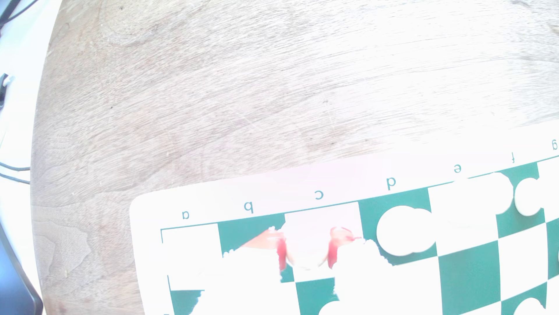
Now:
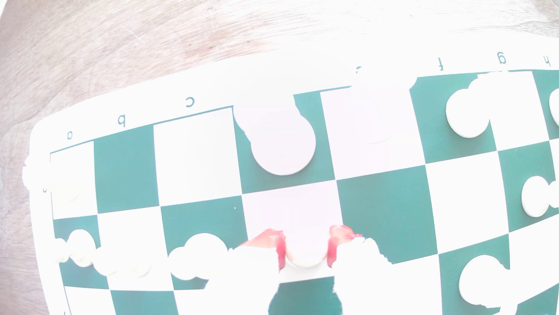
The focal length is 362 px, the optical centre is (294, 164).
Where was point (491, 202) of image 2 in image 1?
[538, 261]
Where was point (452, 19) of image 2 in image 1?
[520, 113]
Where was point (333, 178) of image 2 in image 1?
[436, 255]
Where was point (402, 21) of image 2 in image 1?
[485, 119]
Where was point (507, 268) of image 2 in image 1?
[544, 306]
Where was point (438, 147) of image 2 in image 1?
[508, 225]
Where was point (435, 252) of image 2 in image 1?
[499, 300]
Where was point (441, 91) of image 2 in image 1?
[512, 181]
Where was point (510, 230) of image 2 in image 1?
[548, 278]
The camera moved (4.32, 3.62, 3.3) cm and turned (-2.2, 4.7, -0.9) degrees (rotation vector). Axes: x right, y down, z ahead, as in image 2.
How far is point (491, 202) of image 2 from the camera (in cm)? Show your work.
Match in image 1: (538, 261)
Lens distortion: too large to triangulate
Depth by eye ~ 13.4 cm
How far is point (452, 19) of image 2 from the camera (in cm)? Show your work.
Match in image 1: (520, 113)
Lens distortion: too large to triangulate
Depth by eye ~ 14.7 cm
